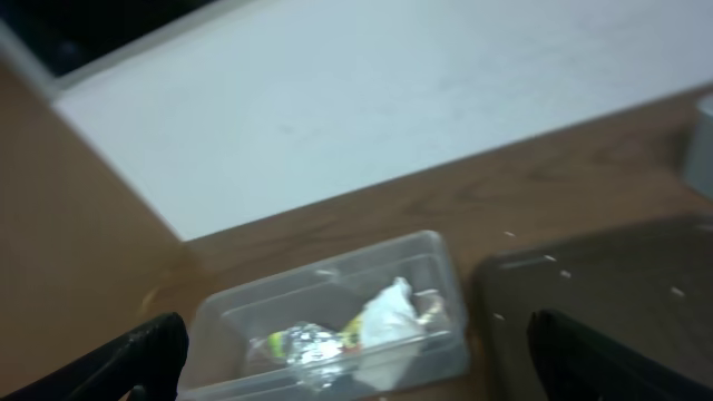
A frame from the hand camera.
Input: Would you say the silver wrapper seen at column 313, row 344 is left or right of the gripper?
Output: Left, I think.
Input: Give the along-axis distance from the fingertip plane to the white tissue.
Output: I'd say 24.1 cm.
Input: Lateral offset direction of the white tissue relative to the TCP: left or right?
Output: That's right.
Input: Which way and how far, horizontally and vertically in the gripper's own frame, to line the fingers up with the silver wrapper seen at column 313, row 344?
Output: It's 5.5 cm to the left and 27.6 cm down.
